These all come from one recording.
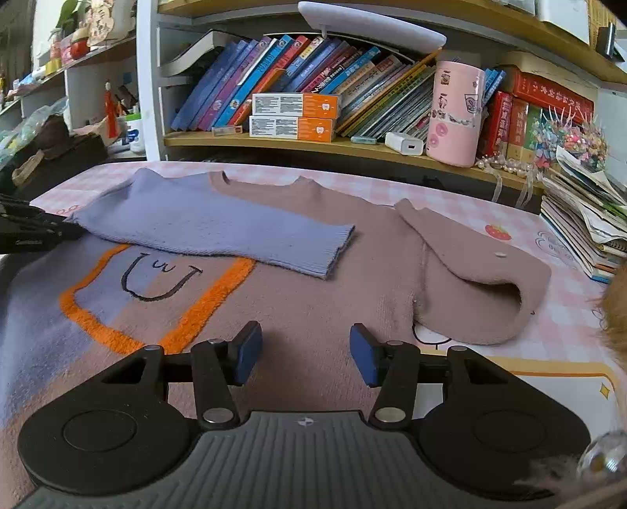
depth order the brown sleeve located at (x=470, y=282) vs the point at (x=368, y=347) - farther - The brown sleeve located at (x=470, y=282).
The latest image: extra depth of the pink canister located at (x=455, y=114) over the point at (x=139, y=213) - 6.6 cm.
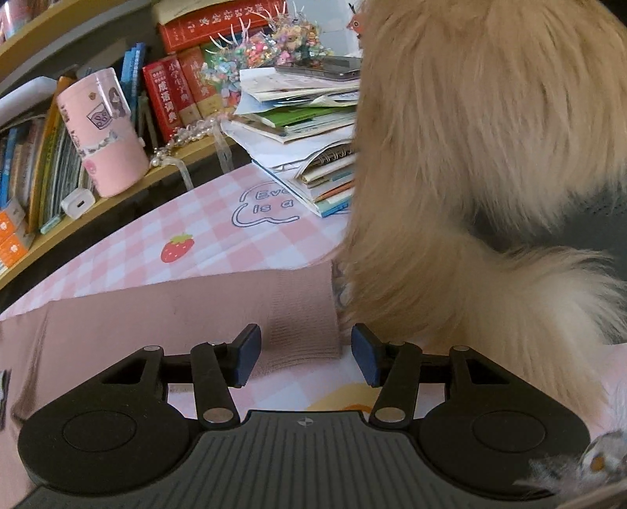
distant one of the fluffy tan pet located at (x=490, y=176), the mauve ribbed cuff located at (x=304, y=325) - The mauve ribbed cuff.
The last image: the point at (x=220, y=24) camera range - 31.8 cm.
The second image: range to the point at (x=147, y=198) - 36.8 cm.
